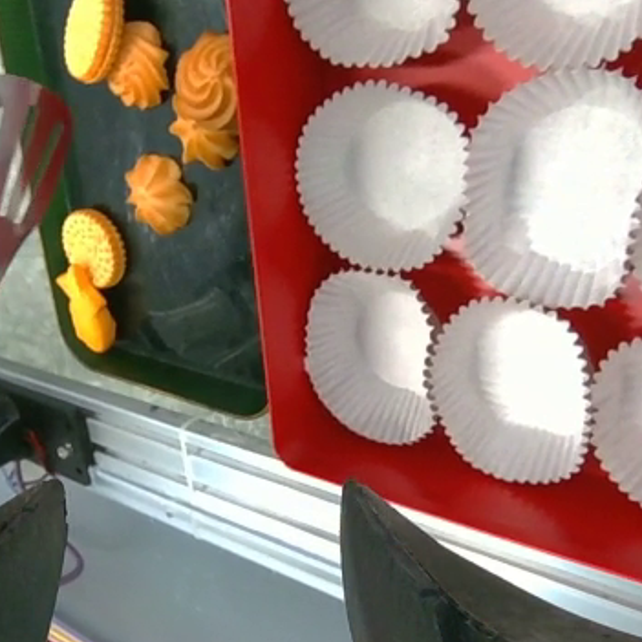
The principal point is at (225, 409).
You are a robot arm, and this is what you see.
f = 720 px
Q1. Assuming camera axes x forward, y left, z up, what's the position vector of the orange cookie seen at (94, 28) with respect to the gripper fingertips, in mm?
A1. [194, 57, 202]

